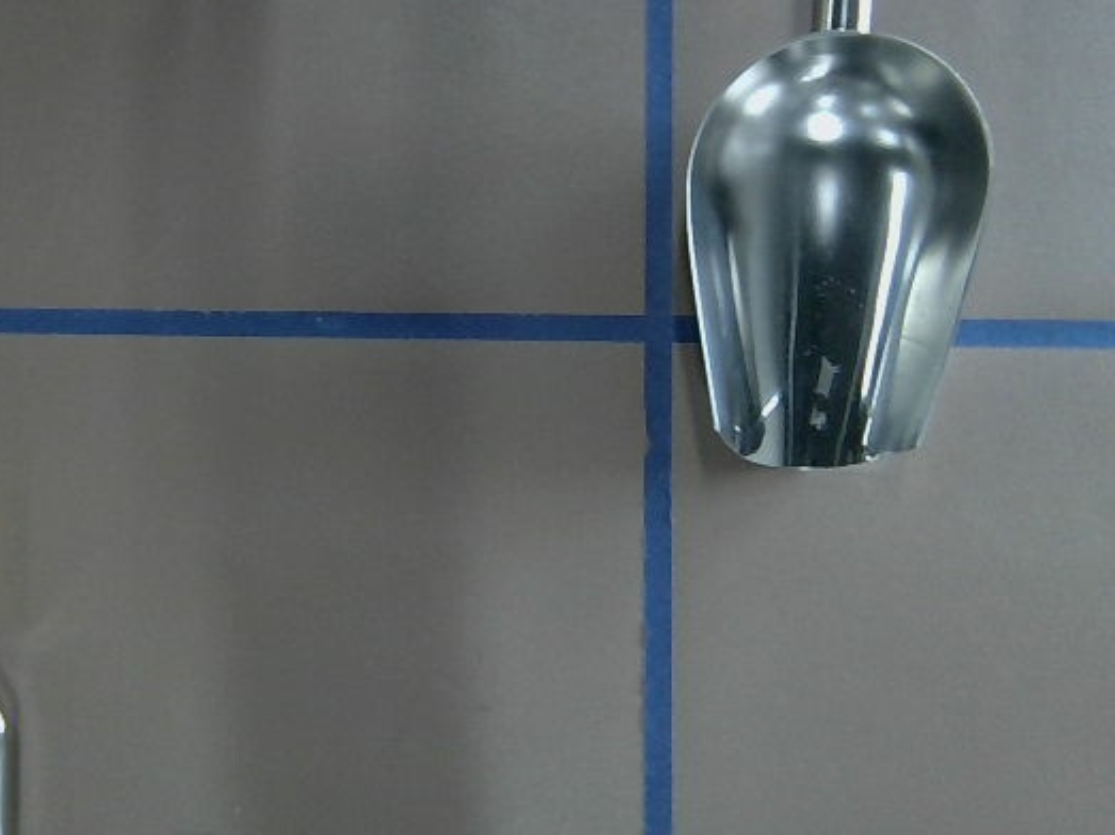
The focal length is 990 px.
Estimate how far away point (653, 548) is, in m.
0.36
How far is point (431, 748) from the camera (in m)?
0.36
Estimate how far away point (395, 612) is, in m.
0.36
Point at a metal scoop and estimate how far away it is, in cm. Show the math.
Pixel: (843, 162)
Endpoints: (696, 139), (988, 139)
Size in the image = 988 − 696 = 292 px
Physical size ≈ 9.3 cm
Distance from the camera = focal length × physical size / size in the image = 990 × 9.3 / 292 = 31.5 cm
